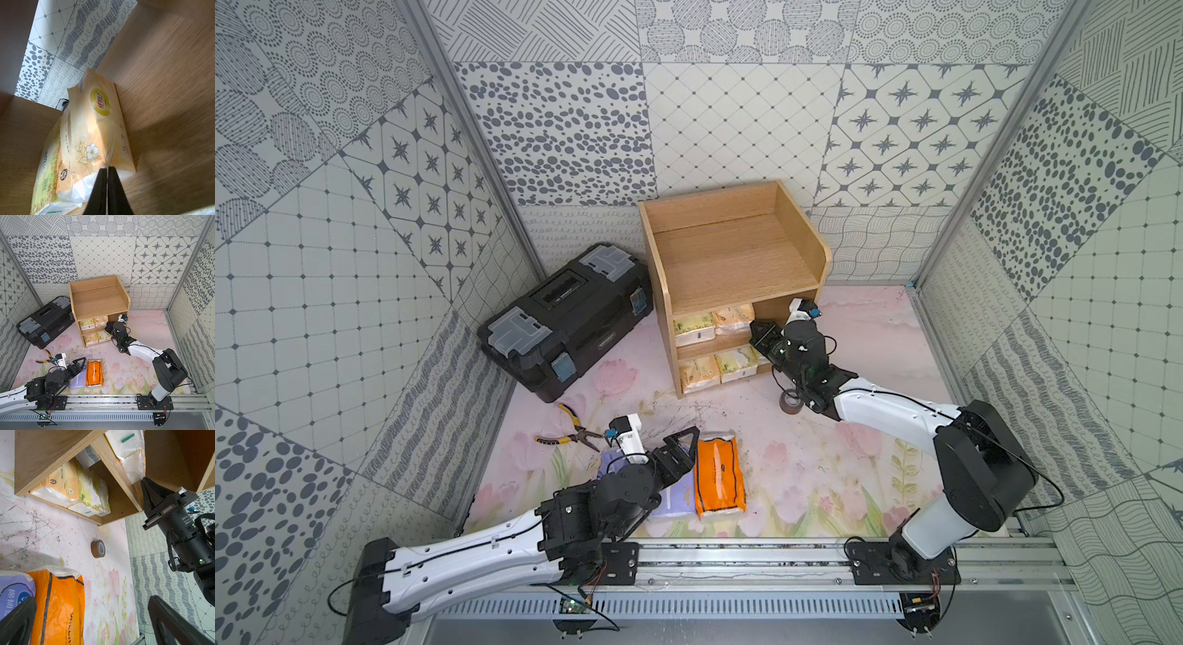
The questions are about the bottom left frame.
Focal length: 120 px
the orange pack at x=60, y=597 left or right of hand: left
the orange pack at x=60, y=597 forward separation from fingertips along the gripper's pointing direction (inches): 2
